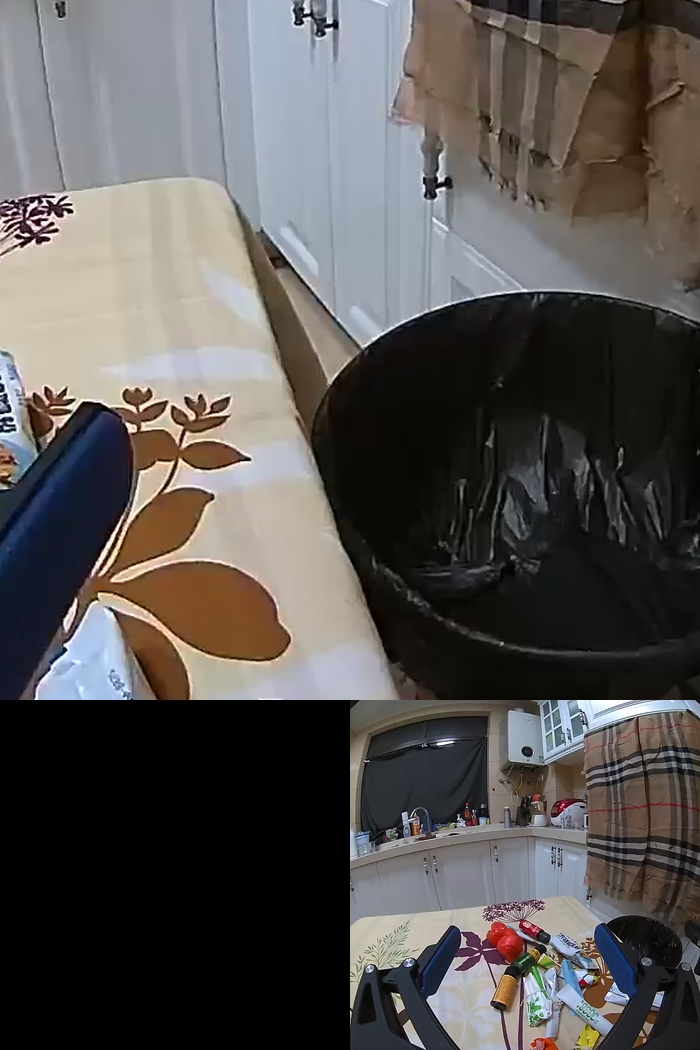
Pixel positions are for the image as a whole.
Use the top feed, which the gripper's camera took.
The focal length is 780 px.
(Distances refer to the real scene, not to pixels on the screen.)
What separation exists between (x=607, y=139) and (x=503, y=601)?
0.301 metres

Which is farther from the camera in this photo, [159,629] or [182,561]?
[182,561]

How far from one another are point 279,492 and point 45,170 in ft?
3.626

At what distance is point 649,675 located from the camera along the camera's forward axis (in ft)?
1.002

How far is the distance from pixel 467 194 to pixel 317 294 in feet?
1.826

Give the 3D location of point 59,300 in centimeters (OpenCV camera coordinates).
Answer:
(-14.7, -2.0, 37.8)

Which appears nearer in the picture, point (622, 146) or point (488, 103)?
point (622, 146)

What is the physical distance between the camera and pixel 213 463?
294 millimetres

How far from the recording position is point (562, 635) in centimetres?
41.2

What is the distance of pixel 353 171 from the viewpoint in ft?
3.326

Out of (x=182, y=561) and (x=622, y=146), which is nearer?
(x=182, y=561)

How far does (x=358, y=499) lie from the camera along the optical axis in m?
0.454

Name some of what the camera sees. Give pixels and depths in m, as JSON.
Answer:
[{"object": "black-lined trash bin", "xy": [556, 490], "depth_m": 0.508}]

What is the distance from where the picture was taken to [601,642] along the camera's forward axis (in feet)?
1.306

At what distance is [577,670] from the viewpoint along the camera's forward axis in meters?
0.299

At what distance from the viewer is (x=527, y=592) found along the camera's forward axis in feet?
1.485

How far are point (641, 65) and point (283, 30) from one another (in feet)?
2.477

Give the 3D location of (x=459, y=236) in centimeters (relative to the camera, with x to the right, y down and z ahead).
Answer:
(11.6, -12.1, 82.3)
